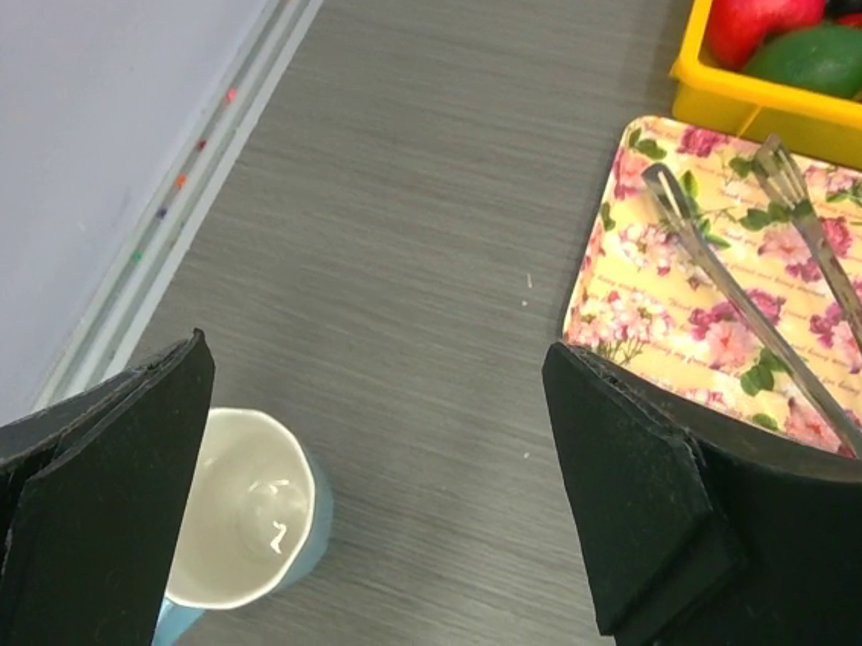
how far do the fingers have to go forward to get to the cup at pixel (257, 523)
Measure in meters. 0.035
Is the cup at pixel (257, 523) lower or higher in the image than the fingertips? lower
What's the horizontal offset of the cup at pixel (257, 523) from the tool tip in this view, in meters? 0.077 to the left
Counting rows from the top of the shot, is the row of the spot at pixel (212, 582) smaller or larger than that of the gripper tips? larger
